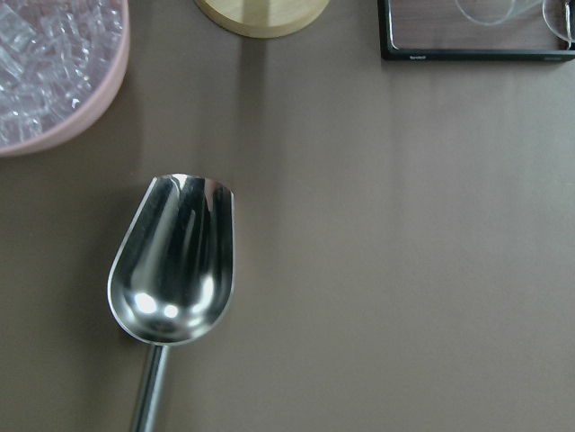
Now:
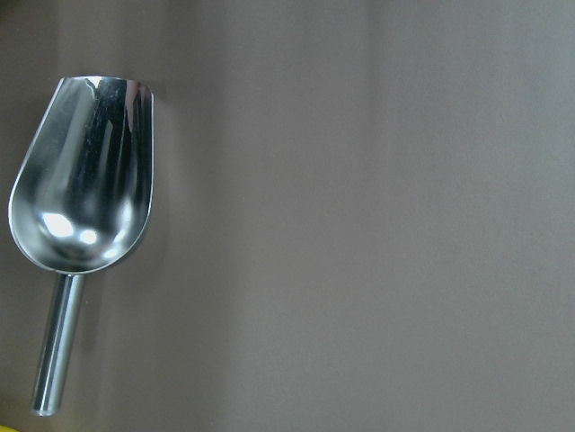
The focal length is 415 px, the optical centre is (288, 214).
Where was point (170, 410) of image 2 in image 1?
out of view
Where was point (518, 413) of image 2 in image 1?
out of view
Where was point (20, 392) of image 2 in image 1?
out of view
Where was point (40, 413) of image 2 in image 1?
out of view
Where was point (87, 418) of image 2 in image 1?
out of view
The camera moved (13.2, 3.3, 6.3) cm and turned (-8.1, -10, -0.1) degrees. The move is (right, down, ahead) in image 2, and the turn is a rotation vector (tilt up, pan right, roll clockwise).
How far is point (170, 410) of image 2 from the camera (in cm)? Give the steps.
Same point in image 1: out of view, so can't triangulate
Depth ≈ 32.6 cm
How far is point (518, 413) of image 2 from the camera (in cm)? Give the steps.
Same point in image 1: out of view, so can't triangulate
Depth ≈ 31.6 cm
